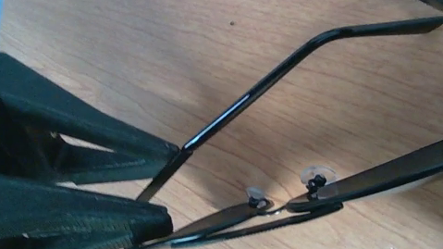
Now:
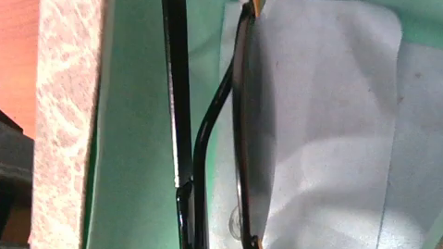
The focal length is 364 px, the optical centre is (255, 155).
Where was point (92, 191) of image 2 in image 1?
moved
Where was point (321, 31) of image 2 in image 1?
out of view
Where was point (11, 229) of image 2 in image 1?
out of view
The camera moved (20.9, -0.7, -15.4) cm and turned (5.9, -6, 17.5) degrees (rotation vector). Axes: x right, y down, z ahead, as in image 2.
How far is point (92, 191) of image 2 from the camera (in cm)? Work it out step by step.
In image 1: it moved, so can't triangulate
Depth by eye ≈ 7.4 cm
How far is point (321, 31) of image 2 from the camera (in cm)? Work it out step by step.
In image 1: out of view, so can't triangulate
Depth by eye ≈ 11.9 cm
